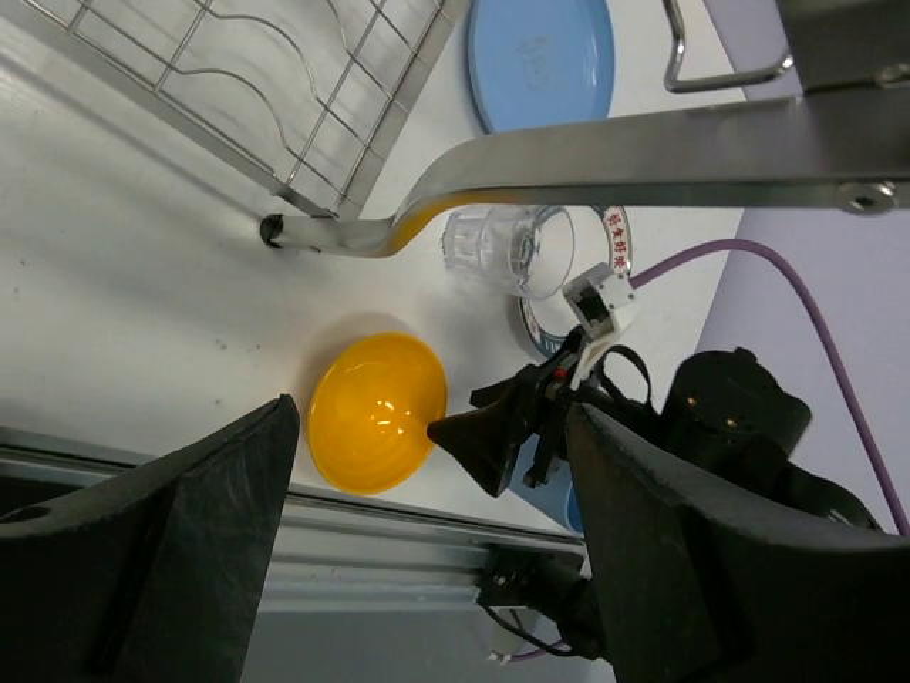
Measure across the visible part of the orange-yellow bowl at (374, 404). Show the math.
Actual span ≈ 12.6 cm
Edges: (346, 491), (405, 334)
Span in the image = sqrt((405 - 346)^2 + (491 - 334)^2) = 168 px
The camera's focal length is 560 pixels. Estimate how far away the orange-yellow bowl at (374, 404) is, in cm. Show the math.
Depth = focal length * actual span / span in the image = 560 * 12.6 / 168 = 42.0 cm
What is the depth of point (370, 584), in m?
0.51
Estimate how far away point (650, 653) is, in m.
0.09
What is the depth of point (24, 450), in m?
0.32
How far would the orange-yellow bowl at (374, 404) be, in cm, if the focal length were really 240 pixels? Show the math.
Depth = focal length * actual span / span in the image = 240 * 12.6 / 168 = 18.0 cm
